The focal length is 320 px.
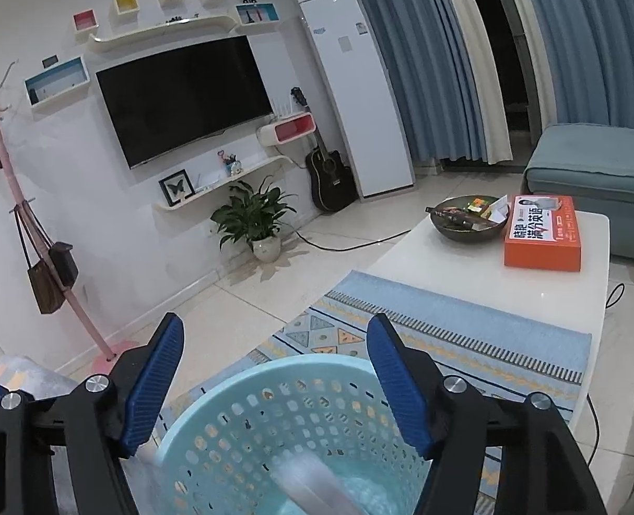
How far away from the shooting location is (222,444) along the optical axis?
32.0 cm

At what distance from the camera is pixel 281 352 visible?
73.1cm

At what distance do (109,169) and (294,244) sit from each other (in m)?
1.286

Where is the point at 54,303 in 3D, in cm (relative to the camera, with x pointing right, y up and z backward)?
(-123.1, -24.1, -113.8)

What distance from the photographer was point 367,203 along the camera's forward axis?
2472 mm

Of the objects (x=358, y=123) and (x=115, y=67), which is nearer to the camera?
(x=115, y=67)

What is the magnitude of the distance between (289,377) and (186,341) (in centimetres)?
138.1

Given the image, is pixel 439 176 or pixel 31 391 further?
pixel 439 176

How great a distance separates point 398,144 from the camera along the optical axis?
229.7 cm

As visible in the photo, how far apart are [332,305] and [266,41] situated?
2.114 m

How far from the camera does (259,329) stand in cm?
148.1

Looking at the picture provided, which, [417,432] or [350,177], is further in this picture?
[350,177]

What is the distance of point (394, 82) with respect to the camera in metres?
2.235

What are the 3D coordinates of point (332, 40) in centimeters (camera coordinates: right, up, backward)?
(15.7, 155.8, -195.0)

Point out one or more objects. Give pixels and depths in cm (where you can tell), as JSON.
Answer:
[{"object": "pink yogurt-drink bottle", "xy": [323, 492]}, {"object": "white coffee table", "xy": [461, 267], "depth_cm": 79.7}]

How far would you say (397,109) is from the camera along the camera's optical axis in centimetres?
216.2

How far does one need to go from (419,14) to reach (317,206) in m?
1.733

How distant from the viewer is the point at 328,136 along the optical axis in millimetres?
2496
